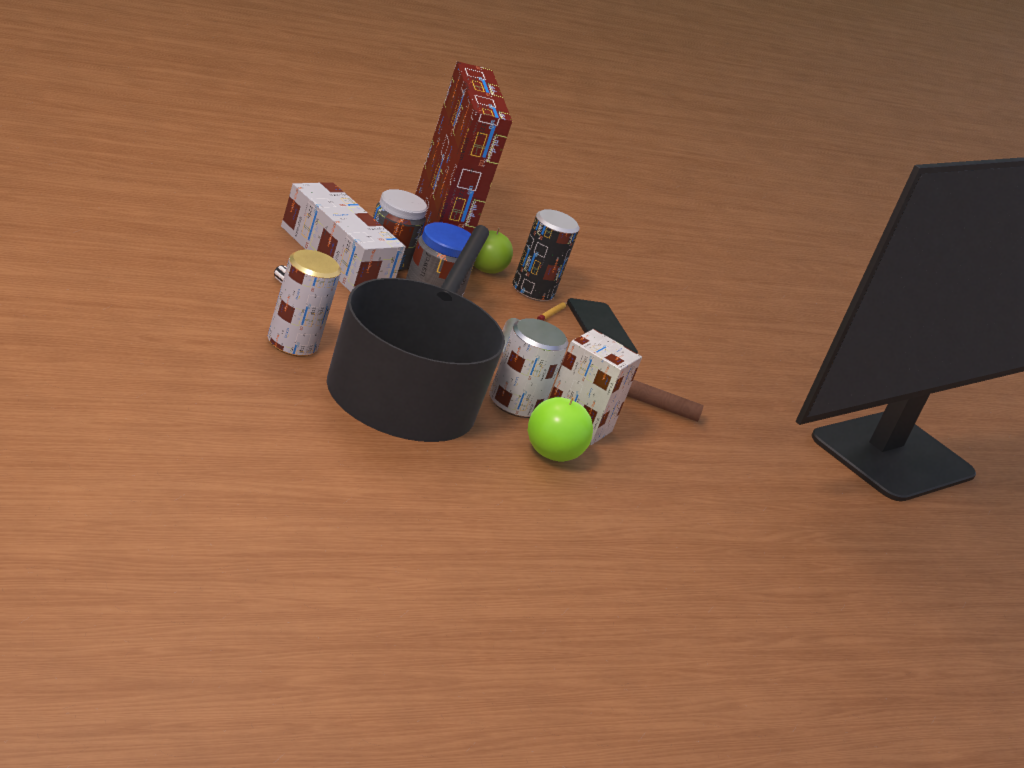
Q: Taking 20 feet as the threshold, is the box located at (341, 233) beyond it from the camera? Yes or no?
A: No.
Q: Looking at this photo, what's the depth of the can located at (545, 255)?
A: 8.1 feet.
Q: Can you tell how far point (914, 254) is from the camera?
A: 7.0 feet.
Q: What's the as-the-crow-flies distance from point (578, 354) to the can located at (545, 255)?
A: 1.1 feet.
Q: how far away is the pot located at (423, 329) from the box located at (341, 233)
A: 0.8 feet.
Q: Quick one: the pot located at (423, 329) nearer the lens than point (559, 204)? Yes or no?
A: Yes.
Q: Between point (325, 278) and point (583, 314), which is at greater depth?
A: Point (583, 314).
